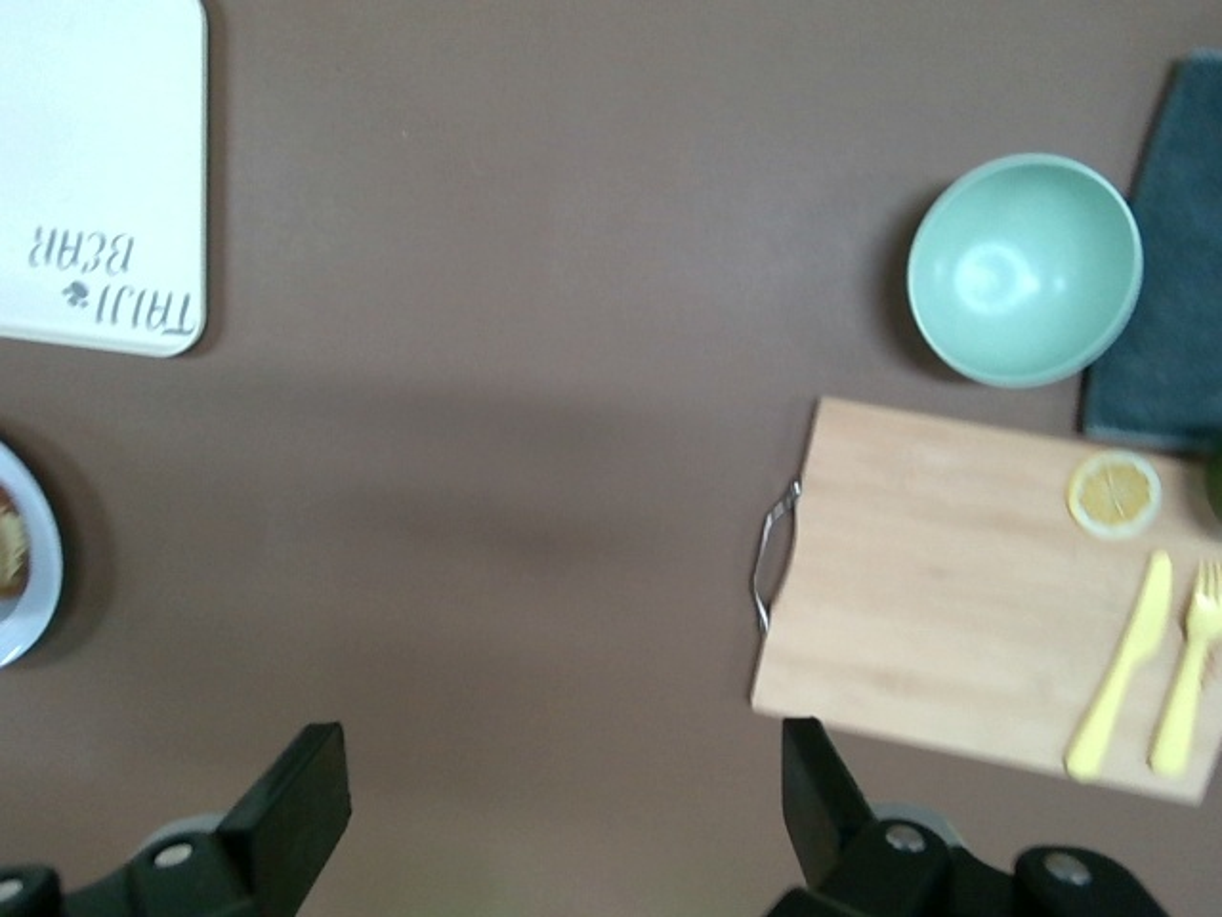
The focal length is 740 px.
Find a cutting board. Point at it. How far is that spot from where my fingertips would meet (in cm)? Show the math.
Where the fingertips would meet: at (566, 730), depth: about 16.4 cm
Cutting board: at (951, 616), depth: about 51.9 cm
Forward = object depth - fingertip depth = 51.9 - 16.4 = 35.5 cm
Right of the fingertips: about 24.8 cm
Down from the fingertips: about 4.9 cm
Distance = sqrt(forward^2 + right^2 + down^2) = sqrt(35.5^2 + 24.8^2 + 4.9^2) = 43.6 cm
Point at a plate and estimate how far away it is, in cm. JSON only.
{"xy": [27, 612], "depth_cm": 57.3}
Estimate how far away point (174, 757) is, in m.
0.624
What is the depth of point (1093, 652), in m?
0.513
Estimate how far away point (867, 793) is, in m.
0.556
